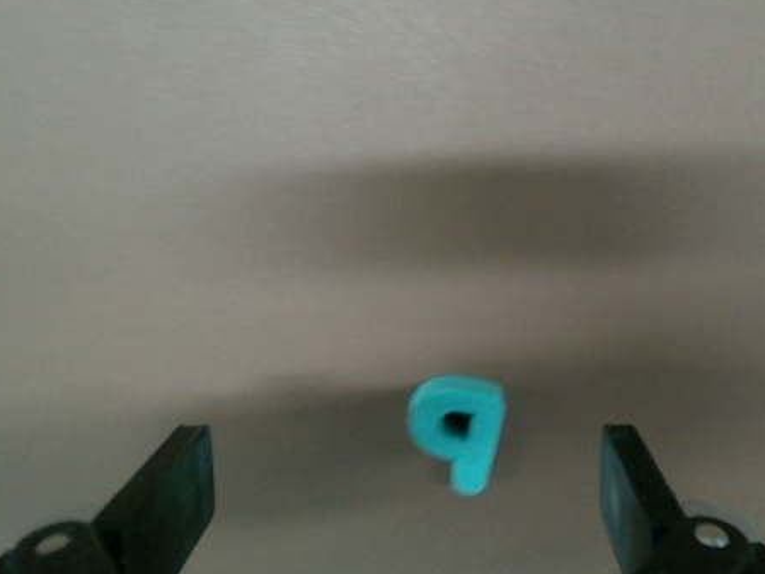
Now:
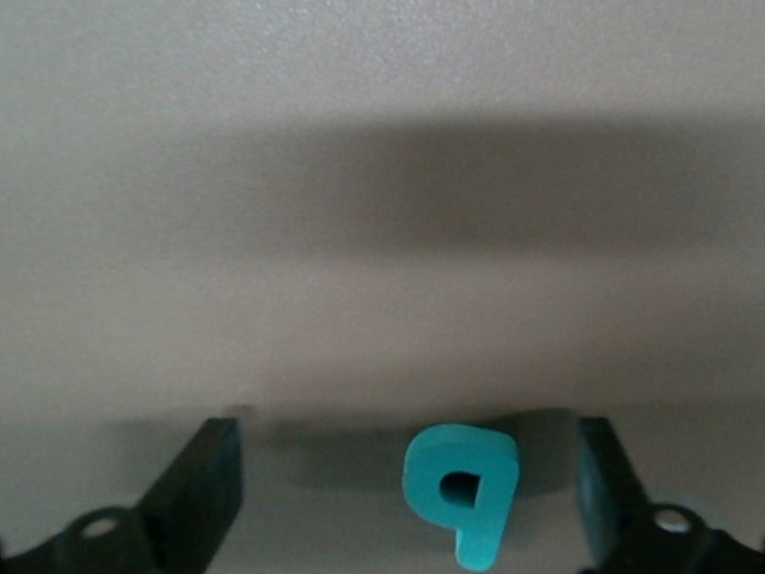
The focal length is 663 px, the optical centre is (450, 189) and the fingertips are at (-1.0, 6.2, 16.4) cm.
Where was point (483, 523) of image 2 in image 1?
[475, 453]
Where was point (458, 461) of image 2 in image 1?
[455, 404]
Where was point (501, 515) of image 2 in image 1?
[491, 444]
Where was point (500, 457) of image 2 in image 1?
[490, 398]
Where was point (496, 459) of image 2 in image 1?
[487, 399]
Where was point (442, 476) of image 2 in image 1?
[441, 416]
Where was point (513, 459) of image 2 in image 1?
[501, 398]
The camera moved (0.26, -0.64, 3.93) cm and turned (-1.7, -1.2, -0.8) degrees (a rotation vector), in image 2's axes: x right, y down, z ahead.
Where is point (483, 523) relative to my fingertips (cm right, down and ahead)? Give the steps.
Match in image 1: (475, 453)
Lens distortion: small
Corrected for the turn = (475, 453) rotated by (1.7, 1.2, 0.8) degrees = (485, 431)
Disparity in y = 431 - 523 = -92 px
Pixels from centre = 431 - 189 = 242 px
Depth = (focal length × move down - pixels from centre × move ahead) / disparity = (663 × (-0.64) - 242 × 3.93) / (-92) = (-424.32 - 951.06) / (-92) = -1375.38 / (-92) = 14.9 cm
Right of the camera = (x - centre x) × depth / focal length = (483 - 450) × 14.9 / 663 = 0.7 cm
Down from the camera = (y - centre y) × depth / focal length = (523 - 189) × 14.9 / 663 = 7.5 cm
Offset = (right, down, depth) - fingertips = (0.7, 7.5, 14.9) - (-1.0, 6.2, 16.4) = (1.7, 1.3, -1.5) cm
Would the fingertips close on that exact spot? maybe
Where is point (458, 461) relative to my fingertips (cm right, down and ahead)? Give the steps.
Match in image 1: (455, 404)
Lens distortion: small
Corrected for the turn = (455, 404) rotated by (1.7, 1.2, 0.8) degrees = (466, 383)
Disparity in y = 383 - 461 = -78 px
Pixels from centre = 383 - 189 = 194 px
Depth = (focal length × move down - pixels from centre × move ahead) / disparity = (663 × (-0.64) - 194 × 3.93) / (-78) = (-424.32 - 762.42) / (-78) = -1186.74 / (-78) = 15.2 cm
Right of the camera = (x - centre x) × depth / focal length = (458 - 450) × 15.2 / 663 = 0.2 cm
Down from the camera = (y - centre y) × depth / focal length = (461 - 189) × 15.2 / 663 = 6.2 cm
Offset = (right, down, depth) - fingertips = (0.2, 6.2, 15.2) - (-1.0, 6.2, 16.4) = (1.2, 0.0, -1.2) cm
Would the fingertips close on that exact spot? yes
